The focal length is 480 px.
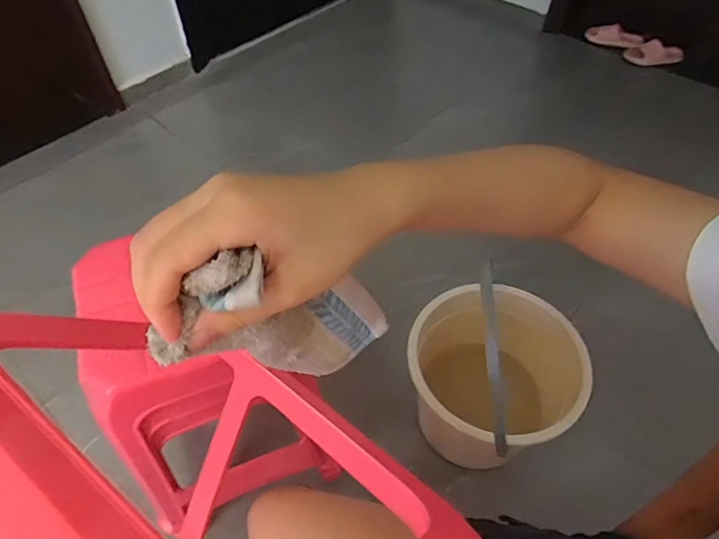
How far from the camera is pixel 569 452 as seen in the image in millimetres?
1114

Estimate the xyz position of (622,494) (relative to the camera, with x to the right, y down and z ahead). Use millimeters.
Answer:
(588, 502, 1079)

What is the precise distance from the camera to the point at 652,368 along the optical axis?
1.073 m

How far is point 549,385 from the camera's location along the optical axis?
1072 millimetres

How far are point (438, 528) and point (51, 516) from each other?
23.2cm

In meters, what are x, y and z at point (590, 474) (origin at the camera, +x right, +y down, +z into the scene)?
(0.526, 0.466, 1.100)

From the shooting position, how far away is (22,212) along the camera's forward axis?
1.523 m

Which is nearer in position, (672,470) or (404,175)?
(404,175)

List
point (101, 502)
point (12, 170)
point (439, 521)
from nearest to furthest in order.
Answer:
point (101, 502) → point (439, 521) → point (12, 170)

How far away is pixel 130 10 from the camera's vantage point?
1671mm

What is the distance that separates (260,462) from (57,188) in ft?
3.859

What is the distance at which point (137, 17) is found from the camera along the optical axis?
1692 mm

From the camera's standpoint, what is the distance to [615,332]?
1078 mm

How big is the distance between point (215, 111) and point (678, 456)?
6.114 feet

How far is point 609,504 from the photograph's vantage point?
1.079 m

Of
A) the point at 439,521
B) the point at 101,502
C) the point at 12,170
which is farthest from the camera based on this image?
the point at 12,170

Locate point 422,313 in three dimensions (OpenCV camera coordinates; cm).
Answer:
(12.0, 8.5, 92.4)

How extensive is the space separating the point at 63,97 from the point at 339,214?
77.30 inches

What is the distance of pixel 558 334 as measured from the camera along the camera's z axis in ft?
3.355

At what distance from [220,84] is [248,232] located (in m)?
1.854

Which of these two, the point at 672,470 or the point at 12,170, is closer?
the point at 672,470

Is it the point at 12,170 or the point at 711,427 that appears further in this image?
the point at 12,170

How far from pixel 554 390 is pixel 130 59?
182.0 centimetres
